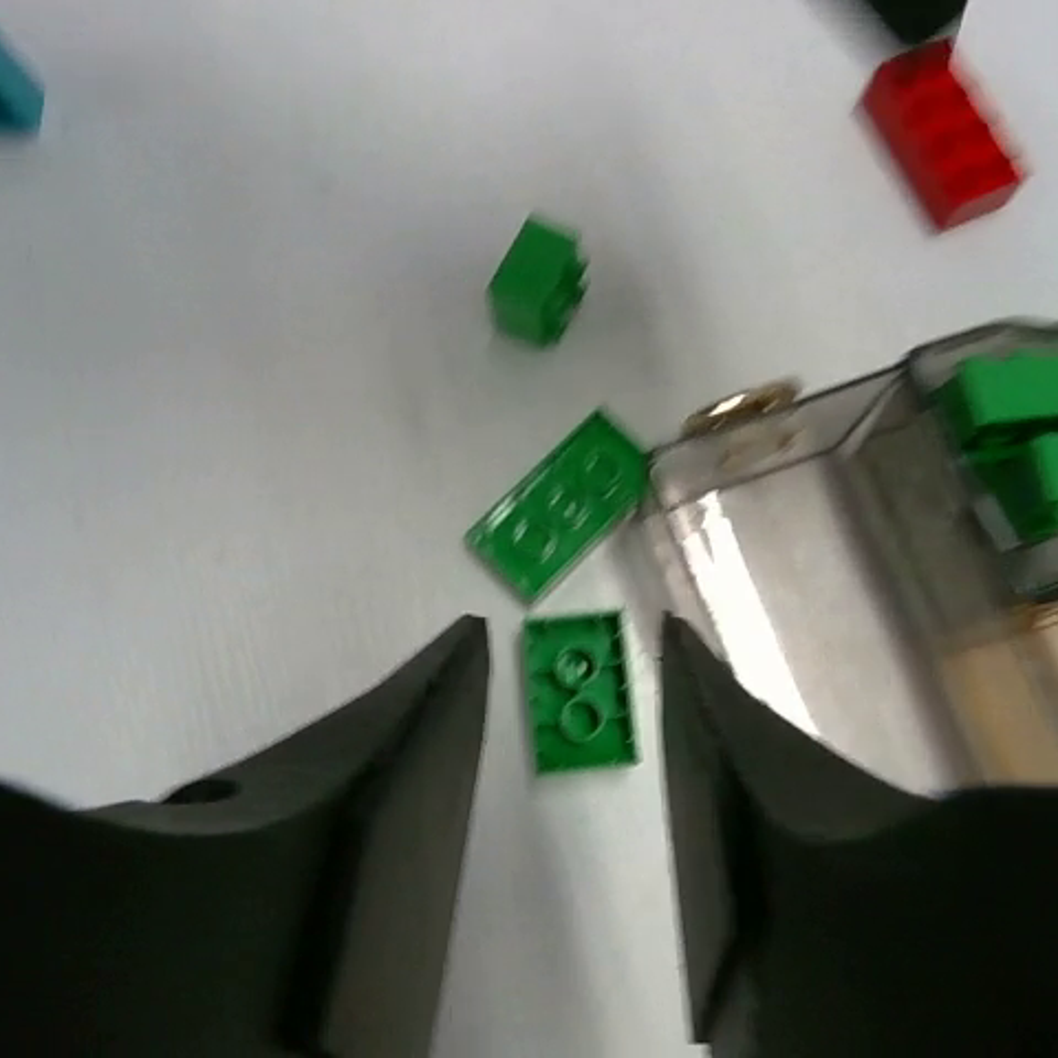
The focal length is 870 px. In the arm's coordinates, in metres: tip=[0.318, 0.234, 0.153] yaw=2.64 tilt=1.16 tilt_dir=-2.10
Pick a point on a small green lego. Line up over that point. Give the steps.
Small green lego: at (578, 691)
Where the gripper would land: (565, 700)
Error right in the picture ≈ 0.004 m
Error up in the picture ≈ 0.003 m
Picture right, in the arm's axes = (cos(yaw), sin(yaw)) = (cos(2.64), sin(2.64)) = (-0.877, 0.481)
Picture up, in the arm's axes = (-sin(yaw), cos(yaw)) = (-0.481, -0.877)
Move = error right · picture right + error up · picture up = 0.004 · (-0.877, 0.481) + 0.003 · (-0.481, -0.877) = (-0.005, -0.001) m
New position = tip + move = (0.318, 0.234) + (-0.005, -0.001) = (0.313, 0.233) m
Length of the move = √((-0.005)² + (-0.001)²) = 0.005 m
Already lined up (within 0.02 m)? 0.005 < 0.02, so yes
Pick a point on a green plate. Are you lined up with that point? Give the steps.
Green plate: at (558, 503)
Where the gripper would land: (565, 700)
Error right in the picture ≈ -0.003 m
Error up in the picture ≈ 0.066 m
Picture right, in the arm's axes = (cos(yaw), sin(yaw)) = (cos(2.64), sin(2.64)) = (-0.877, 0.481)
Picture up, in the arm's axes = (-sin(yaw), cos(yaw)) = (-0.481, -0.877)
Move = error right · picture right + error up · picture up = -0.003 · (-0.877, 0.481) + 0.066 · (-0.481, -0.877) = (-0.029, -0.059) m
New position = tip + move = (0.318, 0.234) + (-0.029, -0.059) = (0.289, 0.175) m
Length of the move = √((-0.029)² + (-0.059)²) = 0.066 m
Lined up (within 0.02 m)? 0.066 ≥ 0.02, so no
